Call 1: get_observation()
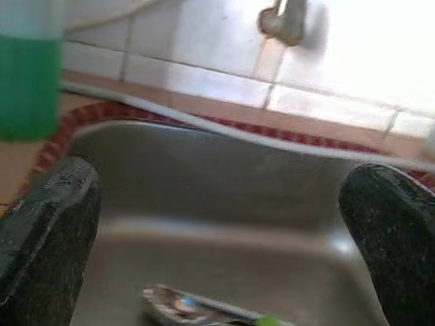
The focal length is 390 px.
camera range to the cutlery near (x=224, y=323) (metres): 0.384
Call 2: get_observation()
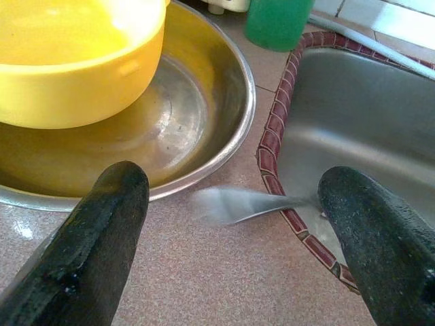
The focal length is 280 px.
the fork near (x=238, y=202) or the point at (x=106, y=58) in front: point at (x=106, y=58)
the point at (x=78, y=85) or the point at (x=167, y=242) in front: point at (x=78, y=85)
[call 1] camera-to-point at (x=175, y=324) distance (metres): 0.361
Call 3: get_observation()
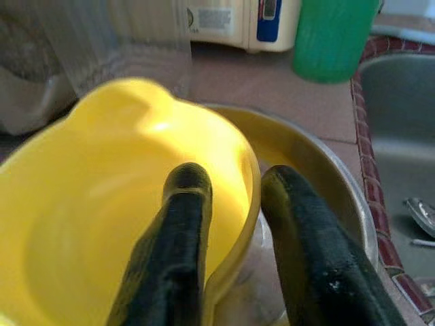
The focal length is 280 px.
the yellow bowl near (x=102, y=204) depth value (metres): 0.149
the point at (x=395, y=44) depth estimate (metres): 0.308
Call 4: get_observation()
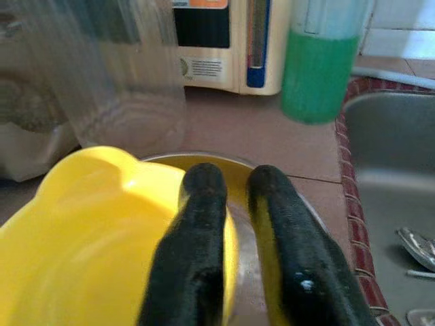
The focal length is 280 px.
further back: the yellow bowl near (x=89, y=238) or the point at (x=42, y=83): point at (x=42, y=83)
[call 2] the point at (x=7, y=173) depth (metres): 0.132
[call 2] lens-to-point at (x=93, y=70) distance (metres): 0.104
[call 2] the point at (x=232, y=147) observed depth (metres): 0.142
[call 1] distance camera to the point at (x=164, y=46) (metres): 0.455
